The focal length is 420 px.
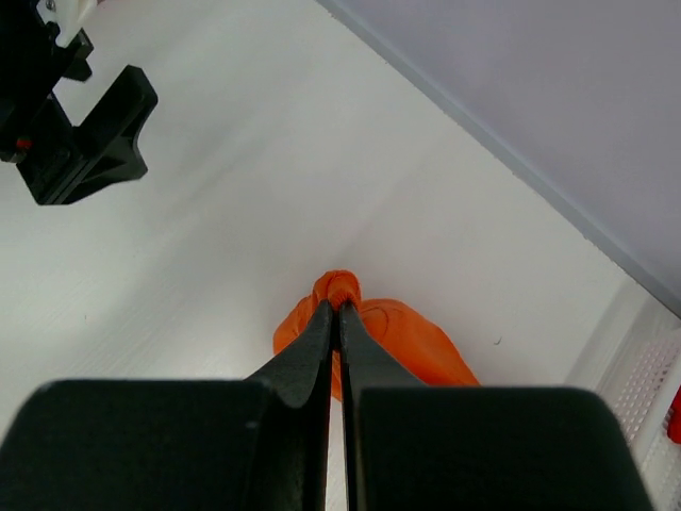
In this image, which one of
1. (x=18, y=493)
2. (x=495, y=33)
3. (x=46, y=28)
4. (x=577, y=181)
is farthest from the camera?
(x=577, y=181)

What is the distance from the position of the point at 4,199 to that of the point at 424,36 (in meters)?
0.511

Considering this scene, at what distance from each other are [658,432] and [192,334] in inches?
22.50

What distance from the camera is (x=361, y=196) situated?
1.671 ft

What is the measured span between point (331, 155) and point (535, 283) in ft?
1.003

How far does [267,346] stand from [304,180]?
198mm

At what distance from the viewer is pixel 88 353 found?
41.6cm

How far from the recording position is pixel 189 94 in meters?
0.494

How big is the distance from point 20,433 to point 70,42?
230mm

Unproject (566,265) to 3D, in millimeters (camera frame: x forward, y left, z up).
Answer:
(545, -296, -14)

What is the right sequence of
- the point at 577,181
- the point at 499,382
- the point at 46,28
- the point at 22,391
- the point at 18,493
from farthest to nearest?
the point at 577,181 → the point at 499,382 → the point at 22,391 → the point at 46,28 → the point at 18,493

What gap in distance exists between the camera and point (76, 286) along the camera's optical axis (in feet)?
1.398

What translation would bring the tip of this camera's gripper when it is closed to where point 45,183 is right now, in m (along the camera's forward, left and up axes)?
(0.085, 0.166, 0.059)

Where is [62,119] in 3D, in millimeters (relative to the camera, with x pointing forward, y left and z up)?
(224, 152, 73)

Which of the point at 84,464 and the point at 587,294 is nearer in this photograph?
the point at 84,464

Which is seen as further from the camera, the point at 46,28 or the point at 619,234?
the point at 619,234

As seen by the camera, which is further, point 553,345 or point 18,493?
point 553,345

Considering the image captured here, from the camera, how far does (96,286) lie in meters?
0.430

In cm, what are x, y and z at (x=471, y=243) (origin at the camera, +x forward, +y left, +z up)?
(52.5, -16.4, 1.5)

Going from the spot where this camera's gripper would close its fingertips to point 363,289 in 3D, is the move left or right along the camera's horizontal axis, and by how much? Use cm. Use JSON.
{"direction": "right", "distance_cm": 2.8}

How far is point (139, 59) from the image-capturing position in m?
0.491

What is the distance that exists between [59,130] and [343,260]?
314 mm

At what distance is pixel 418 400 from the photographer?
0.106 ft

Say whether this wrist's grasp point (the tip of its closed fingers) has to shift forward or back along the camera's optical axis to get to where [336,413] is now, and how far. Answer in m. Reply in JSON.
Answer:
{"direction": "back", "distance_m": 0.108}

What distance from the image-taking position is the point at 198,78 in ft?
1.641

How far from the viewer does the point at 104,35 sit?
488 millimetres

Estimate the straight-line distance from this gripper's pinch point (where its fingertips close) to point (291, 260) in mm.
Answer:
331
